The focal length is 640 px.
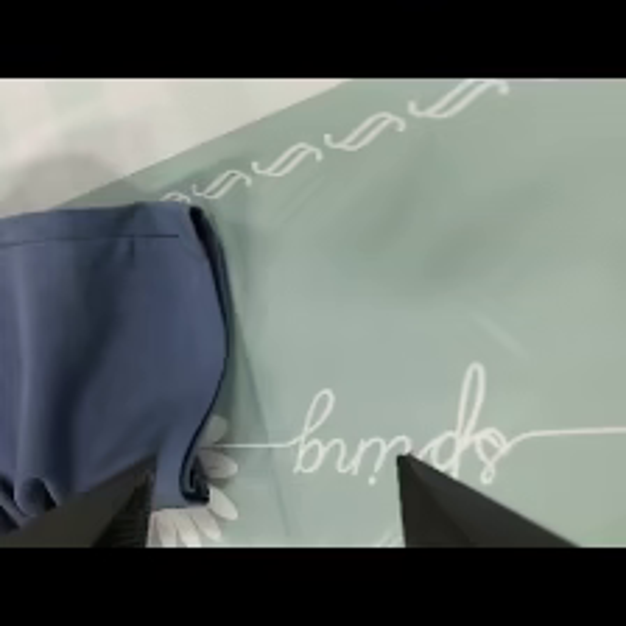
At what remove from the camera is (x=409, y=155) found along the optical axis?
0.232 m

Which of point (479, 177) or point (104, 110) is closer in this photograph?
point (479, 177)

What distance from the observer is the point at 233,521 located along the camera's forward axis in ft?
1.083

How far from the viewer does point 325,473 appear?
28.9 centimetres

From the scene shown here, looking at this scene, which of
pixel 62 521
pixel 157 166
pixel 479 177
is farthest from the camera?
pixel 157 166

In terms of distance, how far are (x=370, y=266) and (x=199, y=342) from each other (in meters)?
0.098

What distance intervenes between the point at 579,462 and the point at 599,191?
93 millimetres

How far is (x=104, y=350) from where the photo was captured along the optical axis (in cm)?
32.9

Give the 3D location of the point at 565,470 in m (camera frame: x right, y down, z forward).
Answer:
(0.105, 0.044, 0.229)

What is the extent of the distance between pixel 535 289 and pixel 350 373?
0.082 m

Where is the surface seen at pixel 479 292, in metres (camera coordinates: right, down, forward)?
(0.075, -0.020, 0.230)

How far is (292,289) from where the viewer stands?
0.903 ft

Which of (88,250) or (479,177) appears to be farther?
(88,250)

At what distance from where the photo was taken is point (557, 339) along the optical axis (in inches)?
8.62

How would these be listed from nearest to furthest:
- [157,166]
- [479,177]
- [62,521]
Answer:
[62,521] → [479,177] → [157,166]

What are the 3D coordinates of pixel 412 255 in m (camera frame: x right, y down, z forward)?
(0.053, -0.035, 0.241)

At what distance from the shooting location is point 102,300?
0.325 meters

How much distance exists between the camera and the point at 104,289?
32.5 centimetres

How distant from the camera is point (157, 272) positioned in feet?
1.035

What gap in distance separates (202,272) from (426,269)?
108 mm

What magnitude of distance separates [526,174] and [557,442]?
9.4 centimetres

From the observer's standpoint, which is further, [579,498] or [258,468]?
[258,468]

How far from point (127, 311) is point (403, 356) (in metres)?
0.147
